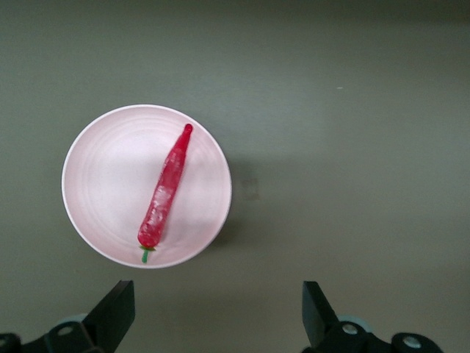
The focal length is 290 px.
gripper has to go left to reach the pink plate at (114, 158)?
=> yep
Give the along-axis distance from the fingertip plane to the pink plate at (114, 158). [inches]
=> 7.5 inches
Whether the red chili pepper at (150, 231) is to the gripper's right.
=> nope
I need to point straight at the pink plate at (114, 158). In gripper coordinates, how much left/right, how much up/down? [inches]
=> left: 5.5 inches and up: 2.8 inches
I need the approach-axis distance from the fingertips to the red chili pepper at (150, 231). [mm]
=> 175 millimeters
